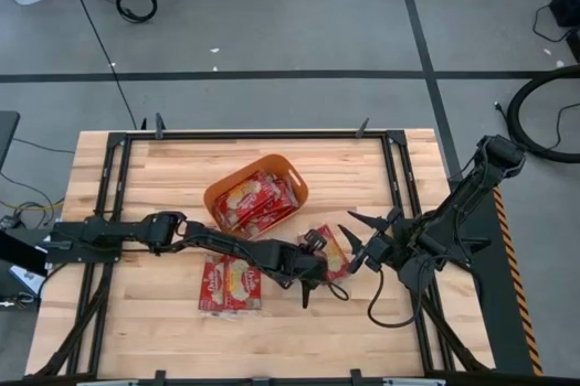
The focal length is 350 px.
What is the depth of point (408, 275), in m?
0.692
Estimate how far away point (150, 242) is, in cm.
74.8
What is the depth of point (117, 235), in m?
0.838
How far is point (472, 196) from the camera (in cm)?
72.6
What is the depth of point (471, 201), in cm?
72.7
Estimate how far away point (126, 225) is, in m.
0.837
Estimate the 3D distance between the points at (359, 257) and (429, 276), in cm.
16.8
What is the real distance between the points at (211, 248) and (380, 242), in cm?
35.4
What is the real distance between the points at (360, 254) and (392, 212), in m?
0.125
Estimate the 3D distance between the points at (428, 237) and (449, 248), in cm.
4.5
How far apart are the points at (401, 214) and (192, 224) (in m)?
0.449
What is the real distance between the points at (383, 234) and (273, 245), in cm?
25.1
